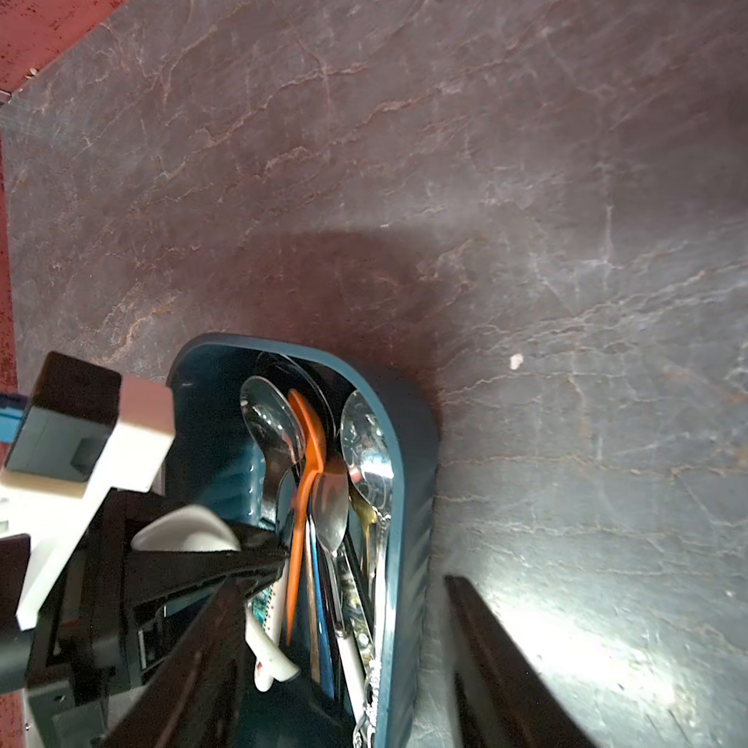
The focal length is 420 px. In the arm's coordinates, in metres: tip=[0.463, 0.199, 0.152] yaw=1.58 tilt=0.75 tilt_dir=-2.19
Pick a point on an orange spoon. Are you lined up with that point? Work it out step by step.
Orange spoon: at (313, 429)
Going straight down, the gripper lands at: (511, 468)
Error right in the picture ≈ -0.087 m
Error up in the picture ≈ 0.014 m
Picture right, in the arm's axes = (cos(yaw), sin(yaw)) = (cos(1.58), sin(1.58)) = (-0.009, 1.000)
Picture up, in the arm's axes = (-sin(yaw), cos(yaw)) = (-1.000, -0.009)
Move = error right × picture right + error up × picture up = -0.087 × (-0.009, 1.000) + 0.014 × (-1.000, -0.009) = (-0.013, -0.087) m
Goal = tip + move = (0.463, 0.199) + (-0.013, -0.087) = (0.450, 0.112) m
Distance to move = √((-0.013)² + (-0.087)²) = 0.088 m
Lined up (within 0.02 m)? 0.088 ≥ 0.02, so no
